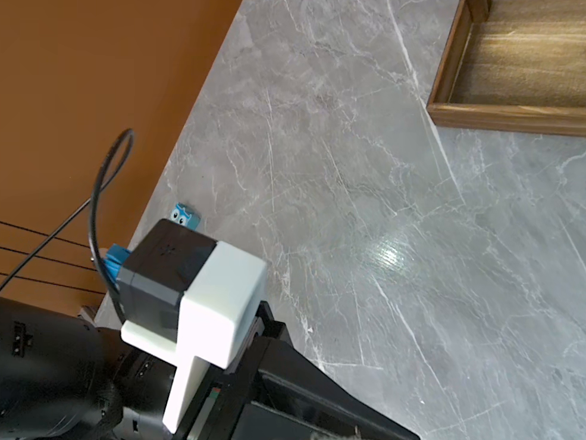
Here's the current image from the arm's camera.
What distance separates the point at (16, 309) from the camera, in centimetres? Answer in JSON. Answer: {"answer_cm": 18.4}
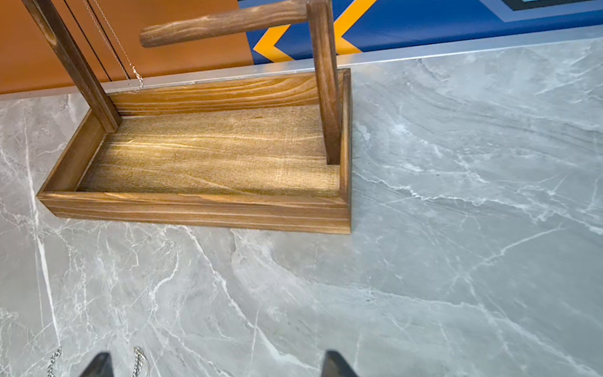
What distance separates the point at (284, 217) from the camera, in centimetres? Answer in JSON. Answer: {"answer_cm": 31.4}
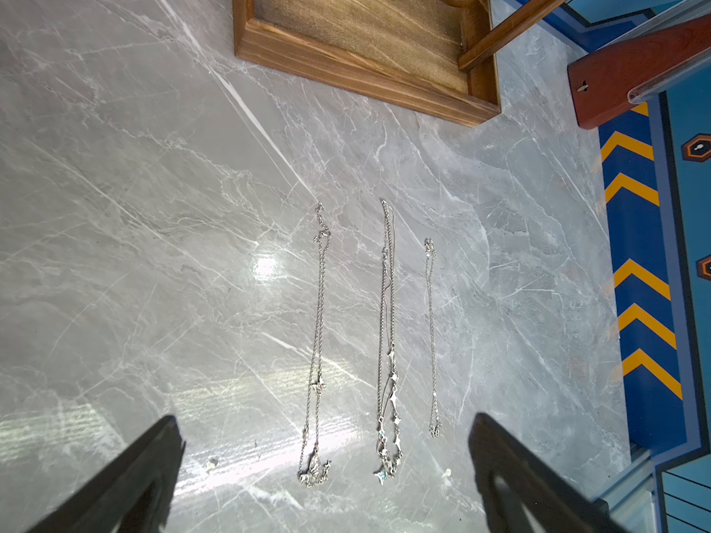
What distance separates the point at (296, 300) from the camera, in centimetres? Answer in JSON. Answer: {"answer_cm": 24.6}
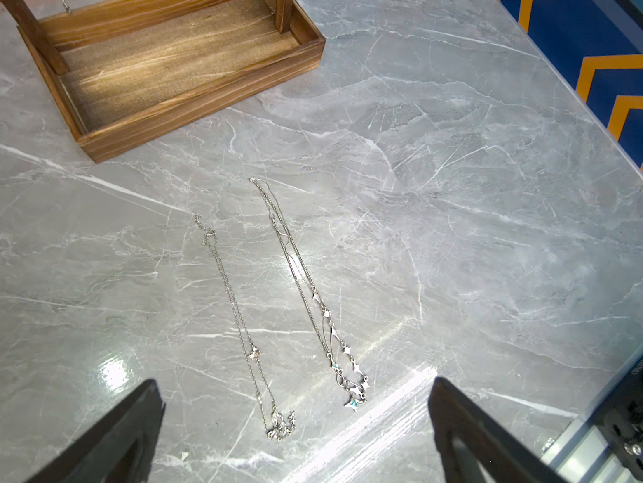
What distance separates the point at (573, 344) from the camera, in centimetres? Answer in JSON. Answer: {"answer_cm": 35.3}
